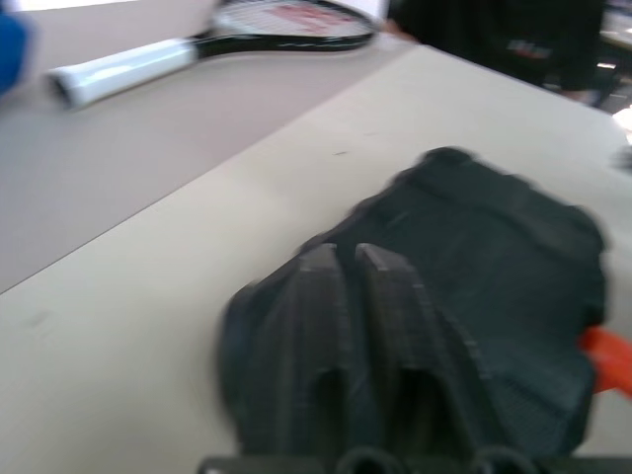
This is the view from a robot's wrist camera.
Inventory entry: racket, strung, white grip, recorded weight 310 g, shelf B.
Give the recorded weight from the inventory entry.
310 g
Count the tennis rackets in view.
There is one tennis racket in view.
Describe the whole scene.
A dark, fabric-like item lies on a pale surface beneath the gripper, with a bright orange-red object beside it at the right edge. A racket with a white handle rests toward the back, and a blurry blue object shows at the upper left. The view is out of focus in places, and someone or something dark is in the background.
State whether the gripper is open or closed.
The gripper looks closed or nearly closed, with its two dark fingers close together.
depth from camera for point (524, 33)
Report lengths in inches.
34.1in.
